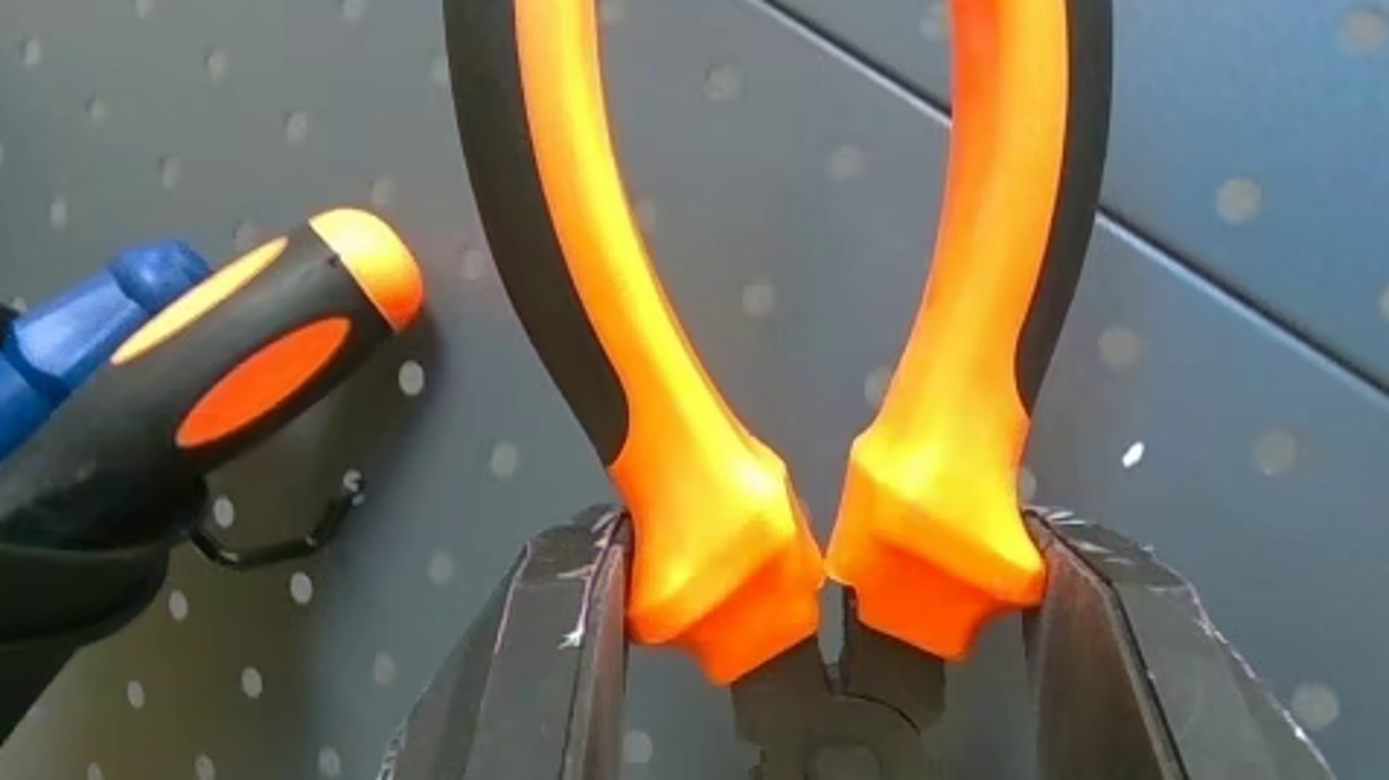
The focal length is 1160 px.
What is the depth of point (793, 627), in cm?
11.5
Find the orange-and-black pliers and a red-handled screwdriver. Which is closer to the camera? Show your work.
Orange-and-black pliers: pixel (933, 554), depth ≈ 11.2 cm
Red-handled screwdriver: pixel (240, 353), depth ≈ 17.7 cm
Compare the depths: 11.2 < 17.7
Closer to the camera: orange-and-black pliers
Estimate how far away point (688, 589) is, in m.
0.110
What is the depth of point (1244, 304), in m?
0.153
